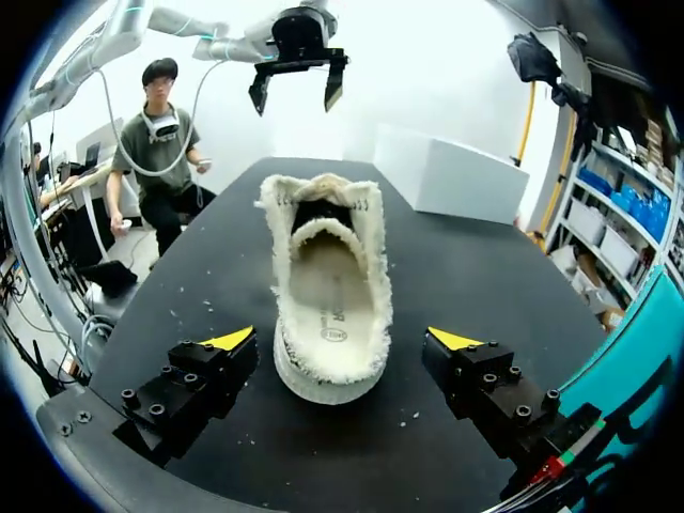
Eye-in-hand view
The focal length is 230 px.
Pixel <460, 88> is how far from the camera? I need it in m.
1.187m

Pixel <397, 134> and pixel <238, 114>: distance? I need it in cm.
136.7cm

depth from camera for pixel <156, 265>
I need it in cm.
20.2cm

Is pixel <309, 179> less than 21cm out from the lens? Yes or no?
no

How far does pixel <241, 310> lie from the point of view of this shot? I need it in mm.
176mm

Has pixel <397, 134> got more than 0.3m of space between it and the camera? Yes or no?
yes

